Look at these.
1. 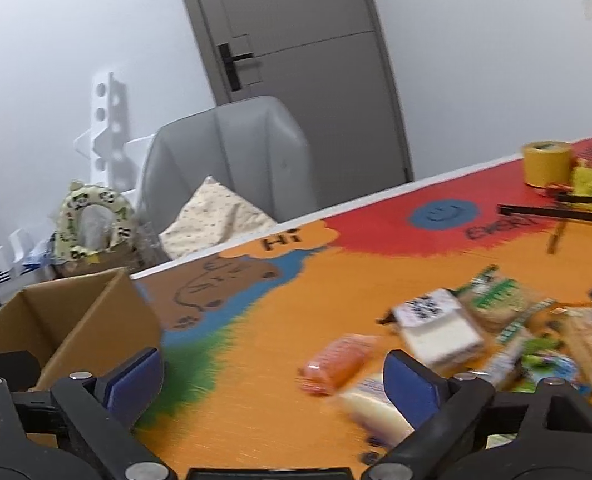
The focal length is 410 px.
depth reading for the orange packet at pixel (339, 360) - 303mm
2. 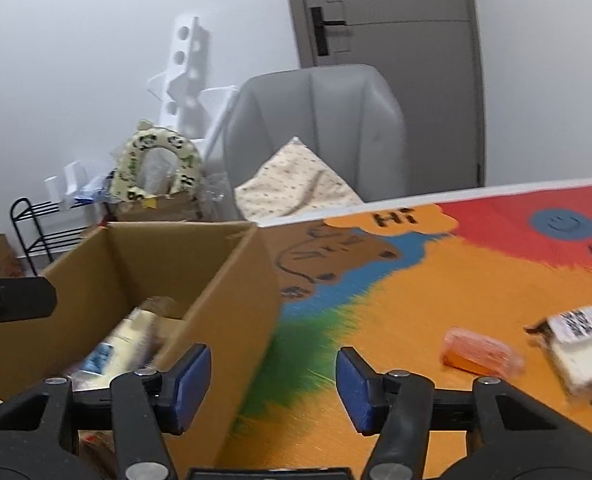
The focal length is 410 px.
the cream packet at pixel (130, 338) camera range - 285mm
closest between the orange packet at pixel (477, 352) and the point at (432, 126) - the orange packet at pixel (477, 352)
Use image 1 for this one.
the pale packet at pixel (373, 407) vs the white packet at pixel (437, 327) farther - the white packet
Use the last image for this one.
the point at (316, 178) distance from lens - 1051mm
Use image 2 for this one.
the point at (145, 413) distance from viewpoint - 73mm
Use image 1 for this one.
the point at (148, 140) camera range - 1747mm
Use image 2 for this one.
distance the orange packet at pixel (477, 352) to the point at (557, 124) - 1358mm
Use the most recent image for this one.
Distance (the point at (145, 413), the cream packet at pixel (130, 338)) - 235mm
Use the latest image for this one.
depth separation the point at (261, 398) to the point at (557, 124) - 955mm
